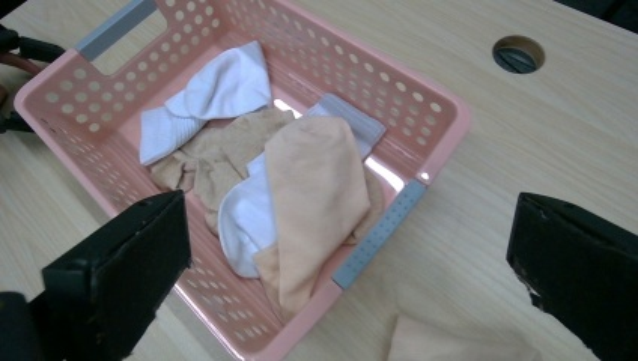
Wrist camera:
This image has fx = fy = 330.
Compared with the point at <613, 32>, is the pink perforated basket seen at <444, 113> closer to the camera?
yes
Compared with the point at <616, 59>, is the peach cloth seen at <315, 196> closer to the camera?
yes
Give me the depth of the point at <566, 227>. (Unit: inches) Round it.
3 in
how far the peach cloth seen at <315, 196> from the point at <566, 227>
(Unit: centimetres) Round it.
19 cm
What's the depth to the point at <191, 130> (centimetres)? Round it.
31 cm
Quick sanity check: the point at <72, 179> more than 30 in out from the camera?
no
